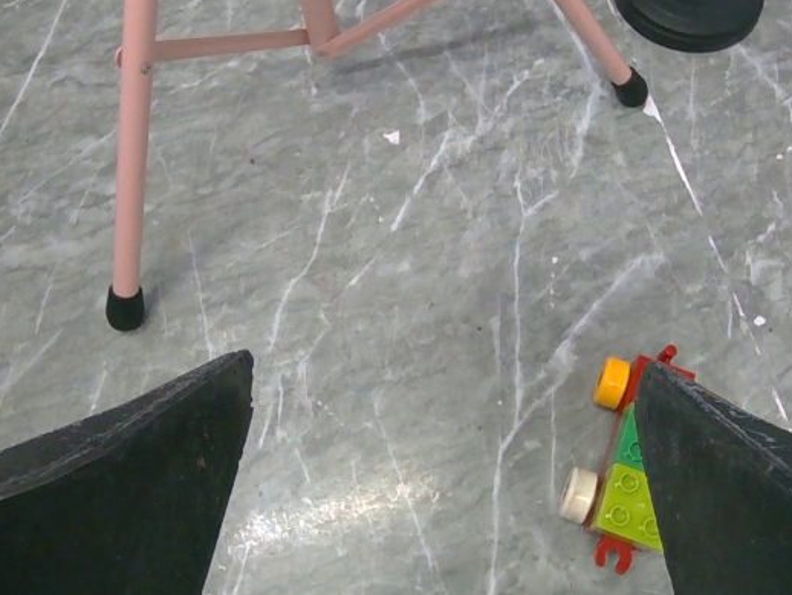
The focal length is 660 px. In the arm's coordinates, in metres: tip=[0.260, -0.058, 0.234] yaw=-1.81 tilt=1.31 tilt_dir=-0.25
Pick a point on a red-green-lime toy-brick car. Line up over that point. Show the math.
Red-green-lime toy-brick car: at (603, 499)
Going straight down, the gripper lands at: (447, 498)
Error right in the picture ≈ 0.075 m
Error up in the picture ≈ -0.005 m
Picture right, in the arm's axes = (cos(yaw), sin(yaw)) = (cos(-1.81), sin(-1.81)) = (-0.237, -0.972)
Picture up, in the arm's axes = (-sin(yaw), cos(yaw)) = (0.972, -0.237)
Move = error right * picture right + error up * picture up = 0.075 * (-0.237, -0.972) + (-0.005) * (0.972, -0.237) = (-0.023, -0.072) m
Target = tip + move = (0.260, -0.058) + (-0.023, -0.072) = (0.237, -0.130) m
Distance to move = sqrt((-0.023)^2 + (-0.072)^2) = 0.076 m
Lined up already (within 0.02 m)? 0.076 >= 0.02, so no
